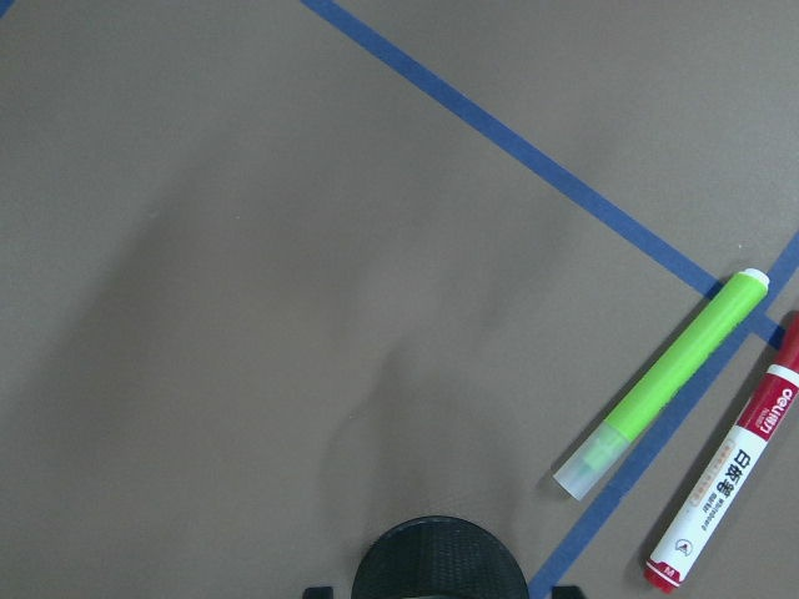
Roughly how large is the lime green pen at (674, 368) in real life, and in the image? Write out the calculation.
Actual size ~ 13.3 cm
Edges: (565, 489), (761, 272)
Size in pixels = sqrt((761 - 565)**2 + (489 - 272)**2) = 292 px
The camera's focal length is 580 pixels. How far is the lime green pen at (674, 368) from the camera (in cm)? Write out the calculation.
Depth = focal length * actual size / size in pixels = 580 * 13.3 / 292 = 26.4 cm
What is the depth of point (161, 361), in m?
0.287
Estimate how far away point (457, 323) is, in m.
0.280
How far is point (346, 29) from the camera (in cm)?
29.5
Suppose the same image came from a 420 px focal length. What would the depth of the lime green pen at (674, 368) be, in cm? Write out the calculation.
Depth = focal length * actual size / size in pixels = 420 * 13.3 / 292 = 19.1 cm
